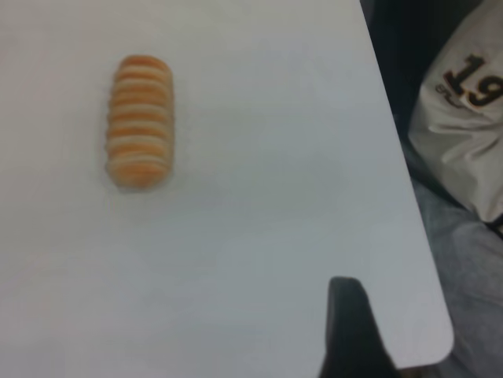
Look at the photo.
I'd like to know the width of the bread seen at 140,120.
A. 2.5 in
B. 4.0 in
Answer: A
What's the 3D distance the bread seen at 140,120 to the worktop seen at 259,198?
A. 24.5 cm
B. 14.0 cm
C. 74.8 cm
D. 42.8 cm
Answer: B
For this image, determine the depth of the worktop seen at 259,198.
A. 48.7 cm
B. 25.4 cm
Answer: A
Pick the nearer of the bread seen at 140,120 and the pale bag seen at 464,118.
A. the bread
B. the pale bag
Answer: A
